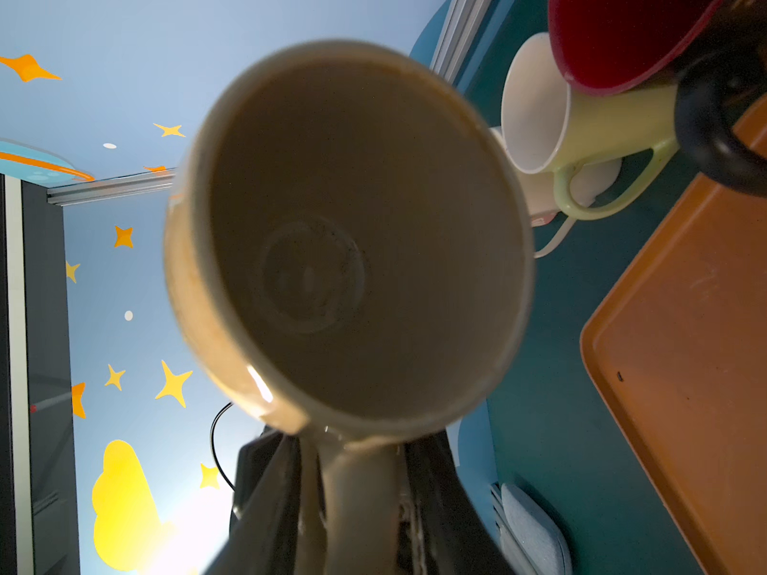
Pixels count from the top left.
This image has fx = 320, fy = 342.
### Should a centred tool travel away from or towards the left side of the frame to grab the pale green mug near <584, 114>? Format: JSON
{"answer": "away from"}

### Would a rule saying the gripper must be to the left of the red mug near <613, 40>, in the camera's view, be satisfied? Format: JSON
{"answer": "yes"}

